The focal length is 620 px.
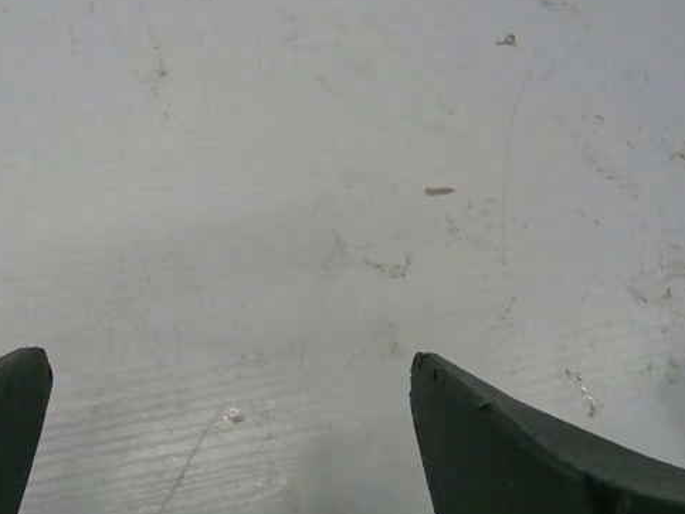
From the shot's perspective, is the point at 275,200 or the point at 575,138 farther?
the point at 575,138

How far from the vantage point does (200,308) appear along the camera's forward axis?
0.216 metres

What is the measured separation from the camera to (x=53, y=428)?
0.615 ft

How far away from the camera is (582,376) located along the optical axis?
243 mm

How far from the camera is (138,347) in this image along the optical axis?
8.08 inches

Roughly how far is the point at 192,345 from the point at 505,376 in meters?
0.116

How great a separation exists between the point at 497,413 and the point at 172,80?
20.3 cm

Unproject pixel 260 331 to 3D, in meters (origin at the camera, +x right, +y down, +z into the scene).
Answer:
(-0.030, 0.027, 0.219)

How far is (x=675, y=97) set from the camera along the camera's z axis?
315 millimetres

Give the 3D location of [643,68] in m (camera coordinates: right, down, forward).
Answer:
(0.140, -0.088, 0.318)

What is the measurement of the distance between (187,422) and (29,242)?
88 mm

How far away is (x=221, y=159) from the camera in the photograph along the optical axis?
24.3cm

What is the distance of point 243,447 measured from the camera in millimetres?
201

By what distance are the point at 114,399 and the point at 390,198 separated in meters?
0.133

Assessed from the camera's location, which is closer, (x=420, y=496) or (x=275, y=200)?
(x=420, y=496)

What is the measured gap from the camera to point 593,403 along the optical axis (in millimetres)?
240

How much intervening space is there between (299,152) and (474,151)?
76 millimetres

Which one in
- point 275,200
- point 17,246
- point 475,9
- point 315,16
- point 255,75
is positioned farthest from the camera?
point 475,9

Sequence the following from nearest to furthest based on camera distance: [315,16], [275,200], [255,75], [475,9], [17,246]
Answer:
[17,246]
[275,200]
[255,75]
[315,16]
[475,9]

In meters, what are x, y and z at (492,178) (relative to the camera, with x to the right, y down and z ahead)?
(0.061, -0.032, 0.271)

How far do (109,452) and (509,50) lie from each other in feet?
0.810

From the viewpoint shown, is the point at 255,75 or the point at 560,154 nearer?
the point at 255,75

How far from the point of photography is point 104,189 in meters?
0.225
